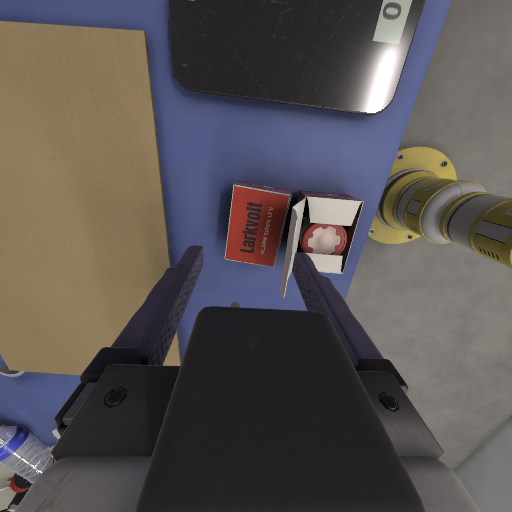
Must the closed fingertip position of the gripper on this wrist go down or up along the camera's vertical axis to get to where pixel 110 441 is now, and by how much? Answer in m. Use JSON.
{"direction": "down", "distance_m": 0.035}

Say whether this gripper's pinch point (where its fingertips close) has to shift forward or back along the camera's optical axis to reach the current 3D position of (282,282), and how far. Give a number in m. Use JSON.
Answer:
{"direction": "forward", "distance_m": 0.031}

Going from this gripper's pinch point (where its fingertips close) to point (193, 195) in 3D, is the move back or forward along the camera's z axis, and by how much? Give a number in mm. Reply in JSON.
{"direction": "forward", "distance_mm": 104}

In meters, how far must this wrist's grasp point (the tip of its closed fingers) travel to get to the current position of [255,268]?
0.146

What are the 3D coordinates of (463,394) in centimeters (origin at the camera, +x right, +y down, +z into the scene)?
(149.3, 99.7, 153.2)

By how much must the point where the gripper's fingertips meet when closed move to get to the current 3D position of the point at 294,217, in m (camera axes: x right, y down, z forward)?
(0.036, -0.033, 0.000)

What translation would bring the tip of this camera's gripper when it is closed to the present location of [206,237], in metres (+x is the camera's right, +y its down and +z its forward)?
(-0.063, -0.028, 0.127)

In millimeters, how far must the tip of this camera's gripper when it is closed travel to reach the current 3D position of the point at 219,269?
156

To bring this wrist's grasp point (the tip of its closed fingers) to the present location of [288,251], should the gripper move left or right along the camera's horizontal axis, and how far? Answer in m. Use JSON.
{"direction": "right", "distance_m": 0.033}

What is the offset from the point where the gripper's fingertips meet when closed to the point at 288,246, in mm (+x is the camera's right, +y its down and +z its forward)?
(34, -10, 15)

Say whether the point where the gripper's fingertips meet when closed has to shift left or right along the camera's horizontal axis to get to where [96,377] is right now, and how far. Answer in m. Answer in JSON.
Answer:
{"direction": "left", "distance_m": 0.041}

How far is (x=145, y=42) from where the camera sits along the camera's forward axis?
20.8cm

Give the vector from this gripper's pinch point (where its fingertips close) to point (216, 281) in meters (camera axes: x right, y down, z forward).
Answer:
(-0.055, 0.037, 0.156)

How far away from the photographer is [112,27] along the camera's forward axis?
20.8 cm

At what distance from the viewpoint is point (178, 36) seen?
0.640 ft

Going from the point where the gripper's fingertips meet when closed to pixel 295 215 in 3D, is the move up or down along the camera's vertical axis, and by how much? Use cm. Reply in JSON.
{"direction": "up", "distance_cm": 3.4}

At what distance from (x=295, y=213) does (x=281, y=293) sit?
3.06 inches

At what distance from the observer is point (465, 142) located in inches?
34.71
